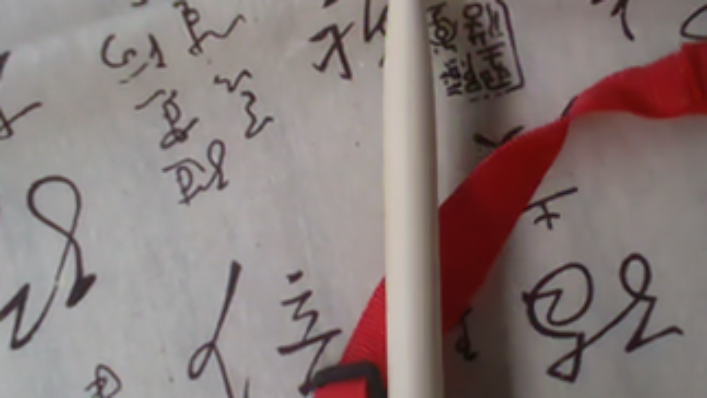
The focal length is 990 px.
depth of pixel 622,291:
28 cm
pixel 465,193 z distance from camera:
28 cm
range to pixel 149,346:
29 cm
